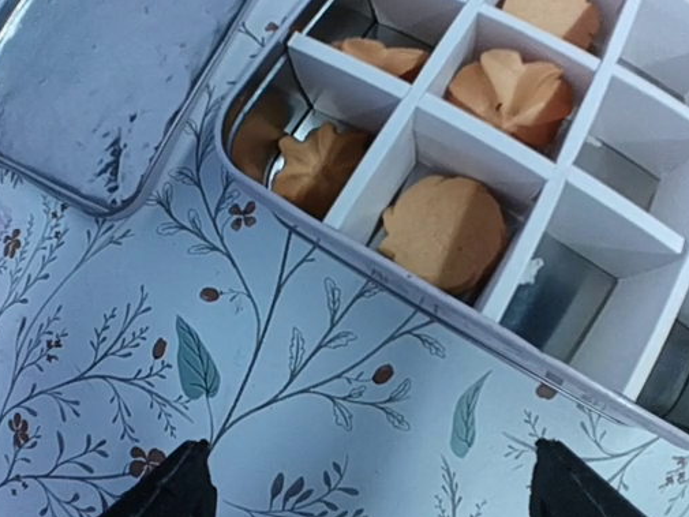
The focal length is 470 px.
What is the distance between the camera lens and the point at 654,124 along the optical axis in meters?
0.12

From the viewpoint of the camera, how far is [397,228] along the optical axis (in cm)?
14.9

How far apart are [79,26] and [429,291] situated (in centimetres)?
23.6

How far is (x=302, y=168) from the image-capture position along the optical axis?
0.521 ft

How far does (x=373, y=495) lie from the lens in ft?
0.50

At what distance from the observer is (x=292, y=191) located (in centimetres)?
16.0

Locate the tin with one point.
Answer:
[389,281]

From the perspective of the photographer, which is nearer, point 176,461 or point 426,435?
point 176,461

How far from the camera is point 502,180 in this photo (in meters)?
0.13

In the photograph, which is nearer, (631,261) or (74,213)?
(631,261)

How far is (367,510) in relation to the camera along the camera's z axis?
0.15 m

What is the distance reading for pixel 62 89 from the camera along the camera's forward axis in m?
0.20

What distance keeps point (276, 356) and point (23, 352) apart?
12.7 centimetres

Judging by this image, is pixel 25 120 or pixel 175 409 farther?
pixel 25 120

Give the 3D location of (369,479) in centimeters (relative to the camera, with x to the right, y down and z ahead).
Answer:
(0.8, 8.0, 15.5)

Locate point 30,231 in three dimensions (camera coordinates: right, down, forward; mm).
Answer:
(-153, -11, 191)

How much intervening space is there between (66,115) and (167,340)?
4.95 inches

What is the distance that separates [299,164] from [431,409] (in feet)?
0.32
